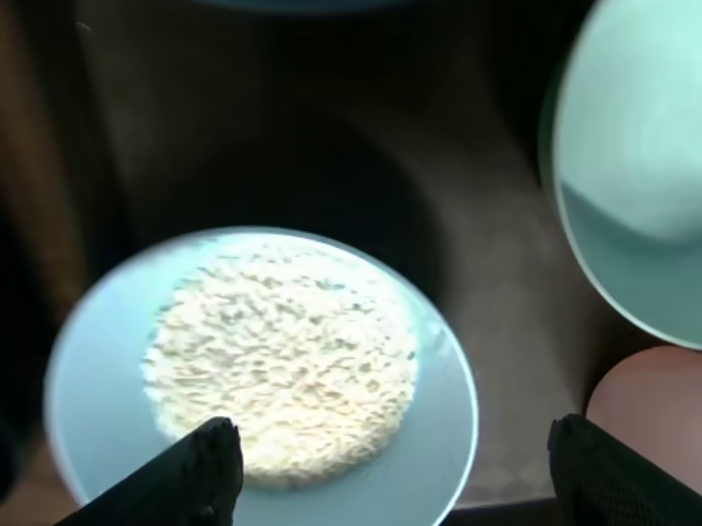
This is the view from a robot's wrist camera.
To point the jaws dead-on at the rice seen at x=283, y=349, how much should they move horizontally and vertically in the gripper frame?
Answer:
Left: 3.7 cm, then down: 2.9 cm.
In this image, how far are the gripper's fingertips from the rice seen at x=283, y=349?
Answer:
Around 8.5 cm.
